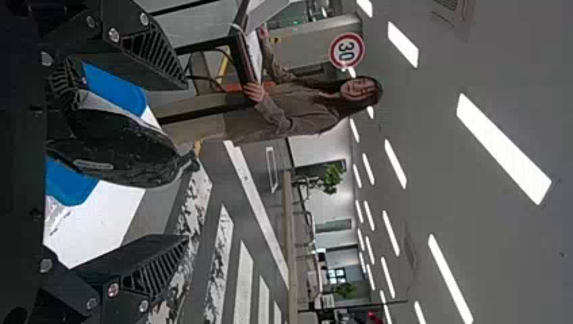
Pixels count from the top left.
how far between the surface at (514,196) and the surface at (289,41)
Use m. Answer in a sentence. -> They're about 5.24 meters apart.
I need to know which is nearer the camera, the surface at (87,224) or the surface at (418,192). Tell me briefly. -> The surface at (87,224), it seems.
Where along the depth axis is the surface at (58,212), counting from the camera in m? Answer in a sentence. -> It's roughly 0.48 meters from the lens.
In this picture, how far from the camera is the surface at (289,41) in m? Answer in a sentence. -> The camera is 6.37 meters from the surface at (289,41).
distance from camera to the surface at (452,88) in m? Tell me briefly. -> Somewhere near 3.29 meters.
